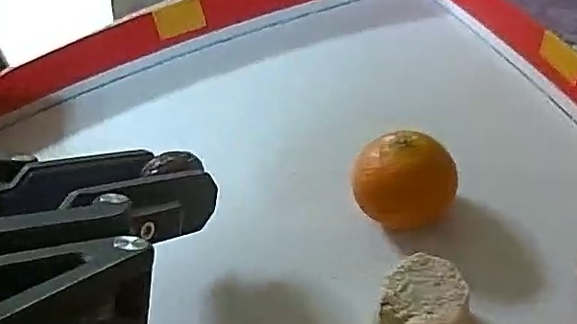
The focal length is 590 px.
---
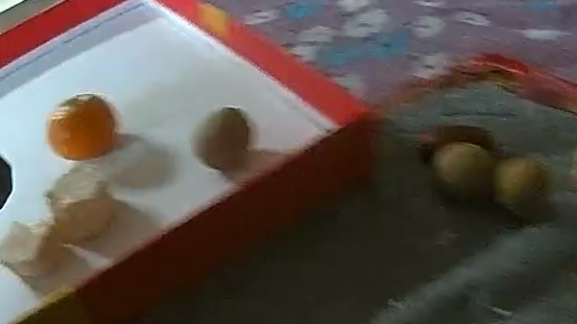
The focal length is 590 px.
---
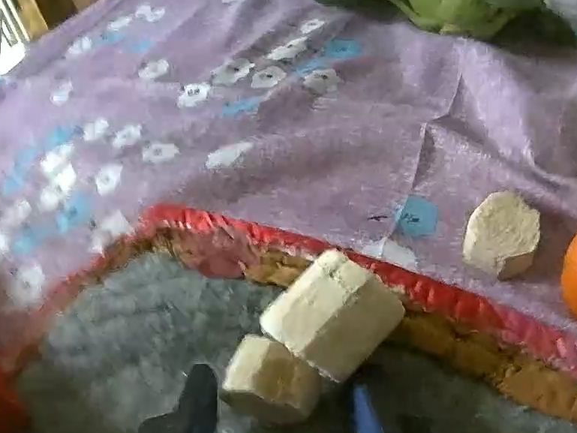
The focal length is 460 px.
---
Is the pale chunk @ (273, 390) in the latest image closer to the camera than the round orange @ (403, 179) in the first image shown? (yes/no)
Yes.

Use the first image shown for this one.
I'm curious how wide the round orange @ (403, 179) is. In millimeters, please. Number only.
34

